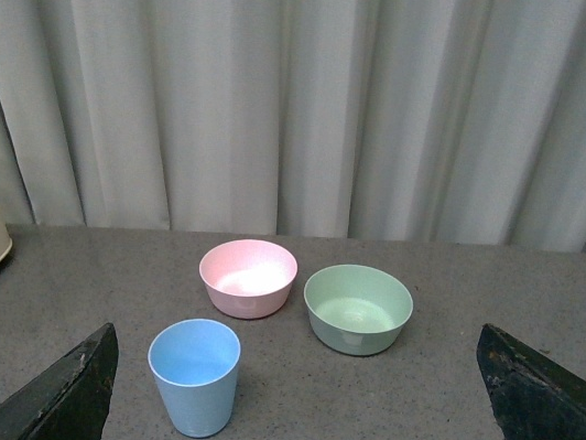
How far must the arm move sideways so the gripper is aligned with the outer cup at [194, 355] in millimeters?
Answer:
left: 64
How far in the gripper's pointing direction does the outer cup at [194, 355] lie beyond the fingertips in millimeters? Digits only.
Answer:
224
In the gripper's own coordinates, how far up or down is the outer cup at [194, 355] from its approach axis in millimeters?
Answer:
down: 232
